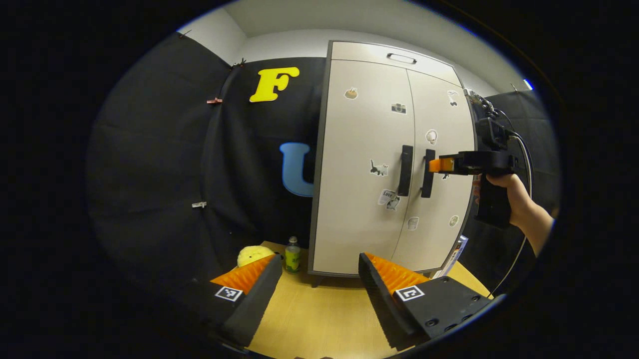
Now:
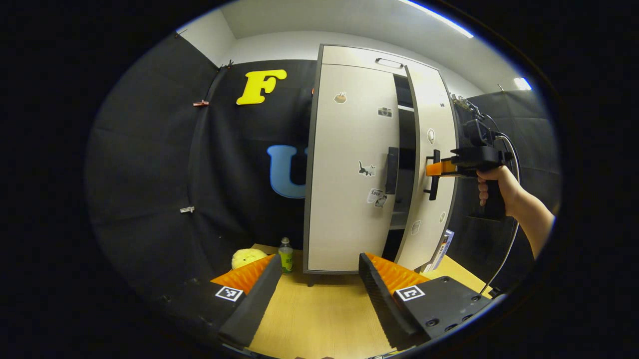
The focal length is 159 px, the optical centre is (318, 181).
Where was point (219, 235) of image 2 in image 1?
[230, 230]
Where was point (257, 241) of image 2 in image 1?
[267, 238]
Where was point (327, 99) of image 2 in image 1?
[337, 95]
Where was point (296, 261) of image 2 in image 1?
[302, 260]
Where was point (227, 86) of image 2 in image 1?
[240, 84]
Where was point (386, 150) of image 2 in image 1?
[399, 148]
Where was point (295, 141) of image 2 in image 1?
[308, 139]
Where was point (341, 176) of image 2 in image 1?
[351, 175]
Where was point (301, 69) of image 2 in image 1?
[314, 66]
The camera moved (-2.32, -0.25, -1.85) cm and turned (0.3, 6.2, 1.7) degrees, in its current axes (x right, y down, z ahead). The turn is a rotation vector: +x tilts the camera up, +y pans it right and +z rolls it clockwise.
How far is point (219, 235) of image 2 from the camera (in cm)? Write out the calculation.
Same point in image 1: (230, 230)
Lens distortion: too large to triangulate
Depth by eye ≈ 85.5 cm
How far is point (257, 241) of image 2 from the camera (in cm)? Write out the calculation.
Same point in image 1: (267, 238)
Lens distortion: too large to triangulate
Depth by eye ≈ 88.4 cm
